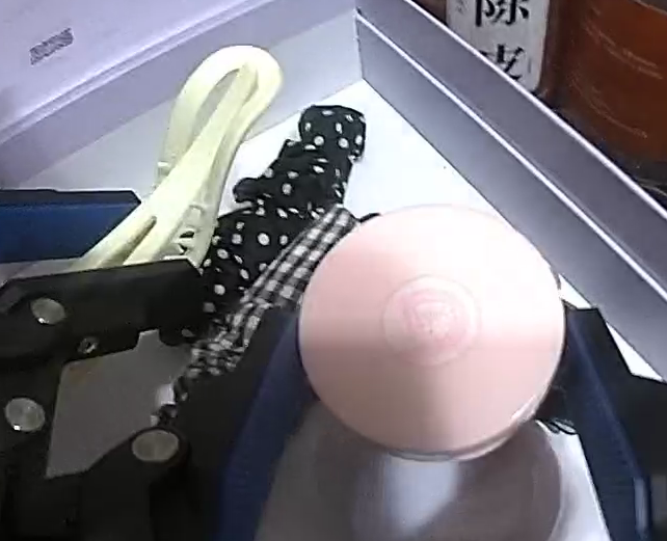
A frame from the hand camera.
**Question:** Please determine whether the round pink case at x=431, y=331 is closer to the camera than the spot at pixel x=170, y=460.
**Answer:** nope

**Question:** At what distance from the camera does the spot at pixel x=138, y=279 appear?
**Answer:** 14.2 centimetres

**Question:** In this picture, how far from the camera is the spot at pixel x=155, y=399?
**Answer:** 19.4 centimetres

